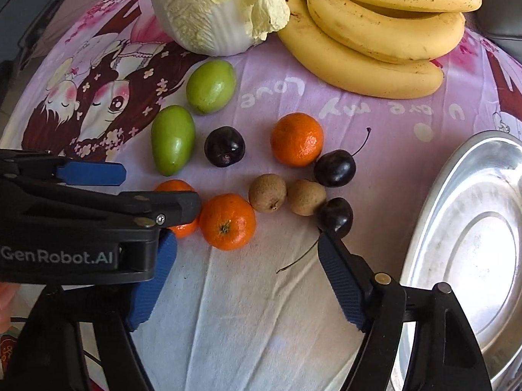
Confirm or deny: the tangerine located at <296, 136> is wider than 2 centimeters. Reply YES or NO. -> YES.
